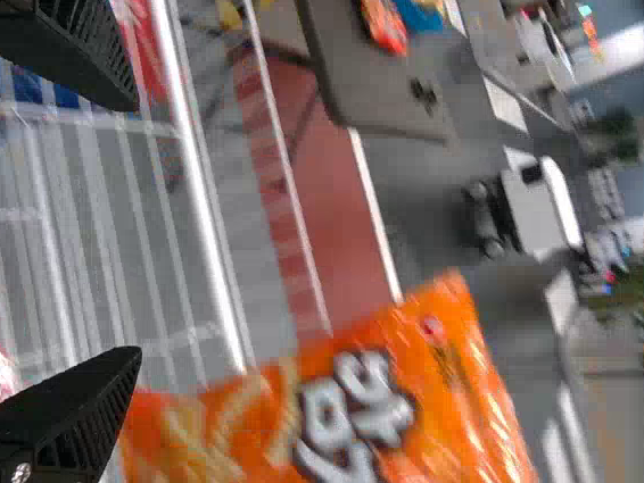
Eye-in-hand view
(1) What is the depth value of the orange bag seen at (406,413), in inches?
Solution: 10 inches from the camera.
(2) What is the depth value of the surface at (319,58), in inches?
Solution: 37 inches from the camera.
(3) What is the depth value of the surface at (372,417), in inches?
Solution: 10 inches from the camera.
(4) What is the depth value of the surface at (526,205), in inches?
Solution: 136 inches from the camera.
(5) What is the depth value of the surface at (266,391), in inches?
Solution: 10 inches from the camera.
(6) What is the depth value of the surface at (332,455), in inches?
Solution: 10 inches from the camera.
